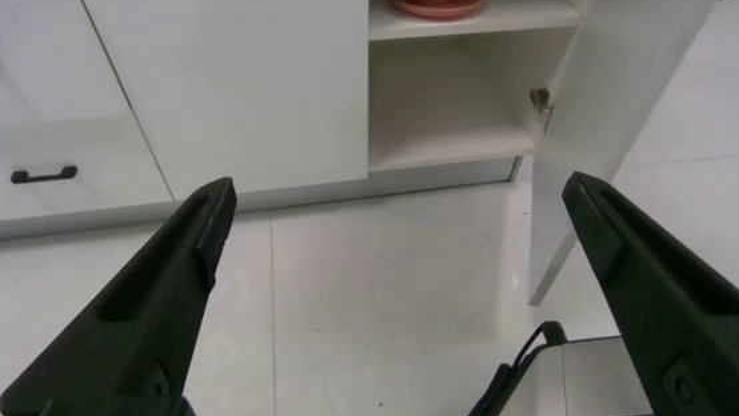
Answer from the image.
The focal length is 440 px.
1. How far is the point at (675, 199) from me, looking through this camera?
103.8cm
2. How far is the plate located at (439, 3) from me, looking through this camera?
75.2cm
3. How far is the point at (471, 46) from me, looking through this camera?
116.6cm
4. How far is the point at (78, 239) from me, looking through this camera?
92.4cm
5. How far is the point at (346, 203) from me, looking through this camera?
97.7cm
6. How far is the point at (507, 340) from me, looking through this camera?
77.3cm
